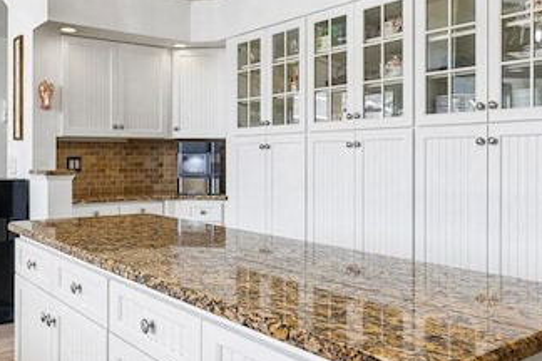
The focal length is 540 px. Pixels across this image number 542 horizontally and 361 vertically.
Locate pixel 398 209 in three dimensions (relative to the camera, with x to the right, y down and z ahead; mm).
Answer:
(696, 157, 3155)

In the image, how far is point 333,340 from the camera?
2.98ft

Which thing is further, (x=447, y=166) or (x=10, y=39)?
(x=10, y=39)

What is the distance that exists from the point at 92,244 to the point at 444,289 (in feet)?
3.46

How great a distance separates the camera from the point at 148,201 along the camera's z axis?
4287mm

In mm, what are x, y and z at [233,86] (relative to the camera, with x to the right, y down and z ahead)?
(-312, -758, 4304)

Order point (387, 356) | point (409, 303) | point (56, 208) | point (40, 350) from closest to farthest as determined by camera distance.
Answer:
1. point (387, 356)
2. point (409, 303)
3. point (40, 350)
4. point (56, 208)

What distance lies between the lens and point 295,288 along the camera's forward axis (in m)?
1.25

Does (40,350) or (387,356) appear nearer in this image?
(387,356)

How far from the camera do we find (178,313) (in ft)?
4.23

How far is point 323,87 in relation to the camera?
359 centimetres

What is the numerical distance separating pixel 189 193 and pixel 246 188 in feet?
1.97

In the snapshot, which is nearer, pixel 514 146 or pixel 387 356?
pixel 387 356

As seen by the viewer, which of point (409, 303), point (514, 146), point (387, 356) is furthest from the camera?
point (514, 146)

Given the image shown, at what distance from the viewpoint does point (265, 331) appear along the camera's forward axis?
39.9 inches

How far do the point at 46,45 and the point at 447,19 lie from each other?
279 cm

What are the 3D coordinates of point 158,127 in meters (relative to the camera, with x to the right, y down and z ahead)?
(-0.98, -0.45, 4.56)

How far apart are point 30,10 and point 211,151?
5.85 ft

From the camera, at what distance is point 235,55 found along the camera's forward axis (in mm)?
4265

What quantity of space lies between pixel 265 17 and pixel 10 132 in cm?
229

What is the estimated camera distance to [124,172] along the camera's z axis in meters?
4.79

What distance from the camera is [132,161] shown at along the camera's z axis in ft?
15.9

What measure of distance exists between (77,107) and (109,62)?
0.46 m
